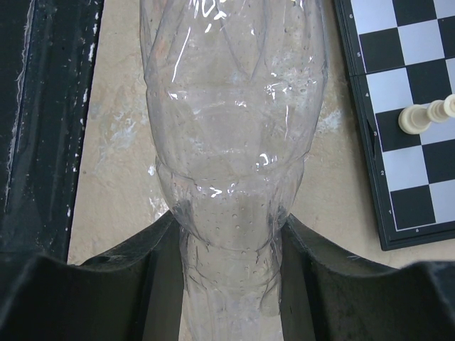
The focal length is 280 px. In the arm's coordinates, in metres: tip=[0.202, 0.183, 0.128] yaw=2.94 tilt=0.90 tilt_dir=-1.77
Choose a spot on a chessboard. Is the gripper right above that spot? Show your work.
Chessboard: at (399, 42)
Going straight down, the gripper lands at: (232, 196)
Error right in the picture ≈ 0.149 m
Error up in the picture ≈ 0.139 m
Picture right, in the arm's axes = (cos(yaw), sin(yaw)) = (cos(2.94), sin(2.94)) = (-0.980, 0.200)
Picture up, in the arm's axes = (-sin(yaw), cos(yaw)) = (-0.200, -0.980)
Move = error right · picture right + error up · picture up = 0.149 · (-0.980, 0.200) + 0.139 · (-0.200, -0.980) = (-0.174, -0.106) m
New position = tip + move = (0.202, 0.183) + (-0.174, -0.106) = (0.028, 0.077) m
Length of the move = √((-0.174)² + (-0.106)²) = 0.204 m
Lined up (within 0.02 m)? 0.204 ≥ 0.02, so no
